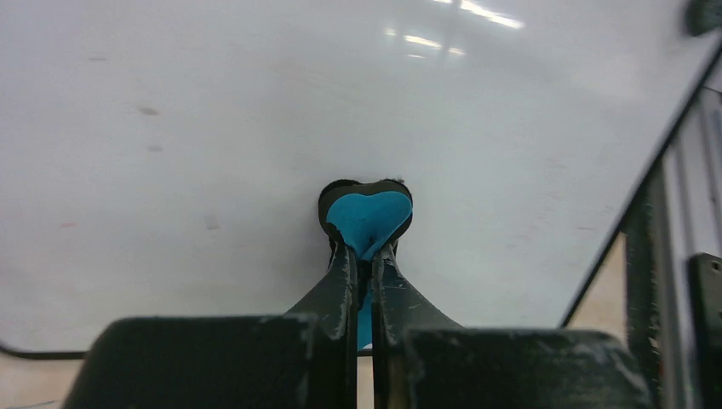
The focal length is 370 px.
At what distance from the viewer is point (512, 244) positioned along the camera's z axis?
185mm

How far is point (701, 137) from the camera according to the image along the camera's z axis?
0.358 m

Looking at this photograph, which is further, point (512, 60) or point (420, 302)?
point (512, 60)

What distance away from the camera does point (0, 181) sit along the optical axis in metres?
0.144

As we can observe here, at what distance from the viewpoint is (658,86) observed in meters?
0.149

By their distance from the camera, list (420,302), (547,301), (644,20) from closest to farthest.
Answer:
(420,302) < (644,20) < (547,301)

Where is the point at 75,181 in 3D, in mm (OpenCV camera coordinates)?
(-119, -10, 148)

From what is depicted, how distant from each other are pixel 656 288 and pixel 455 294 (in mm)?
211

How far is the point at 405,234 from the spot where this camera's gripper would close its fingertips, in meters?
0.035

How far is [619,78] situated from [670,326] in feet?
0.759

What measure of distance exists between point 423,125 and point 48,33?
0.448 feet

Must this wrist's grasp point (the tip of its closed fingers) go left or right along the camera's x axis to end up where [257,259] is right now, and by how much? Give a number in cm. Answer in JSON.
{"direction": "left", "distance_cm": 5.3}

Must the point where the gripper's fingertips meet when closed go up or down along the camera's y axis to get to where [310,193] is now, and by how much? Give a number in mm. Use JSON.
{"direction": "up", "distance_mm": 24}

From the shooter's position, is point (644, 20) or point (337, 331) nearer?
point (337, 331)

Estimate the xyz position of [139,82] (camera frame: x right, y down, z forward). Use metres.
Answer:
(-0.084, -0.045, 0.134)

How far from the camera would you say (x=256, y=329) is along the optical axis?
3.3 cm

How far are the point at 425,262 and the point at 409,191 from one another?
1.66 inches

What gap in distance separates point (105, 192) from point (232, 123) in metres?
0.062

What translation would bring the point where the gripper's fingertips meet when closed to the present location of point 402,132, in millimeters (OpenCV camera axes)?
(15, -49, 3)

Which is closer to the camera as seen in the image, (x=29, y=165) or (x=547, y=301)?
(x=29, y=165)

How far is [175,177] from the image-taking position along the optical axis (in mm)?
153

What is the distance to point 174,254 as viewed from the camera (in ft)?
0.557

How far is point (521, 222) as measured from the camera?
179 mm

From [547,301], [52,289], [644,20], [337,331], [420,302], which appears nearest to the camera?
[337,331]

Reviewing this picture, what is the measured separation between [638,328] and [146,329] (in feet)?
1.127

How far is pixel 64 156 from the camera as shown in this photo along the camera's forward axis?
0.468 feet

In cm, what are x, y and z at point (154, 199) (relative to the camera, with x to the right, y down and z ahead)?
(-9.1, -0.2, 15.6)
